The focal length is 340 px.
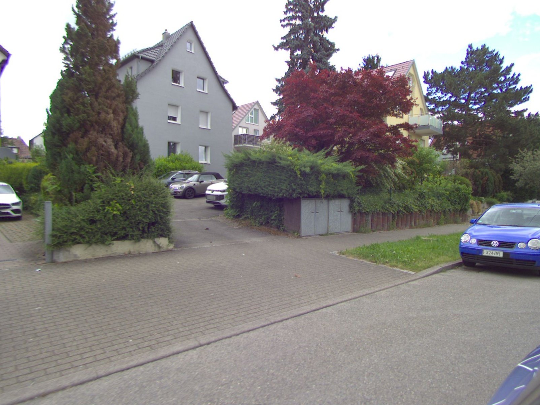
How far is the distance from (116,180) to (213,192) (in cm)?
774

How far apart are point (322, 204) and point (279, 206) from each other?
1.50 metres

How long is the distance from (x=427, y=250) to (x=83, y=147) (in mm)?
8792

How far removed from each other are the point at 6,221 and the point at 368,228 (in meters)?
13.6

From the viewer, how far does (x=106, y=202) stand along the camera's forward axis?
274 inches

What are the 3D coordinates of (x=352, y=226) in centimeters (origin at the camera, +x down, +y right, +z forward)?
(88, 311, 1273)

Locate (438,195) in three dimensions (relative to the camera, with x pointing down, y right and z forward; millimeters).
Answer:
(-354, 8565, 17365)

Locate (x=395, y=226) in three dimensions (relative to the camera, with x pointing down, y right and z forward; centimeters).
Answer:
(100, 539, 1464)

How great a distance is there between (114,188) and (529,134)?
1345 inches

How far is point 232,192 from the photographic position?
13172 millimetres

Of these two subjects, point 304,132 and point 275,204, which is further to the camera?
point 304,132

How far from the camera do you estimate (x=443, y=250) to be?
29.0ft

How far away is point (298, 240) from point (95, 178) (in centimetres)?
567

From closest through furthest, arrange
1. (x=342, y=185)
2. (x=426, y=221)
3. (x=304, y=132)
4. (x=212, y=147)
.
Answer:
(x=342, y=185) < (x=304, y=132) < (x=426, y=221) < (x=212, y=147)

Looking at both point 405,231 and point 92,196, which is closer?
point 92,196

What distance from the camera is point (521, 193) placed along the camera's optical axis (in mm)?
32730

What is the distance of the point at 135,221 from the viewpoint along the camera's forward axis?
736cm

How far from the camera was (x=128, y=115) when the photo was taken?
830cm

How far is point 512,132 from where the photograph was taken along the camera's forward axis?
3177cm

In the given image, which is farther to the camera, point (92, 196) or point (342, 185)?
point (342, 185)

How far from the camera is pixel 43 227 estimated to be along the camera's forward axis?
21.7ft

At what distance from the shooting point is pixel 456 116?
33.0 metres

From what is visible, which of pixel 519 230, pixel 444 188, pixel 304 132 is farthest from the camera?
pixel 444 188
